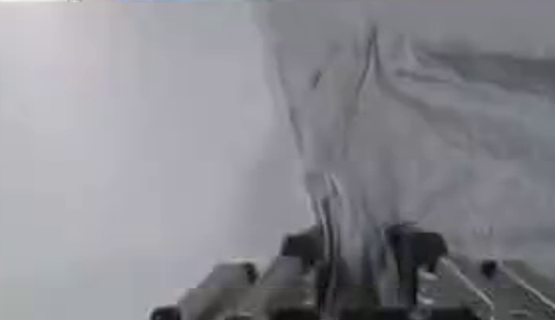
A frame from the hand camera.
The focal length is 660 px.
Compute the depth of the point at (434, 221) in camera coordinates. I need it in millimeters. 230 millimeters
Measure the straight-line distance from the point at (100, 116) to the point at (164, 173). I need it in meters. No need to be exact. 0.06 meters
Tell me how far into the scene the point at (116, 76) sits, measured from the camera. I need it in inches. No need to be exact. 13 inches
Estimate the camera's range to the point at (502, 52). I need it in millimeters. 325 millimeters
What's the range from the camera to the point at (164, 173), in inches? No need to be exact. 11 inches
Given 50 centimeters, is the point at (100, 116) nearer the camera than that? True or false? True
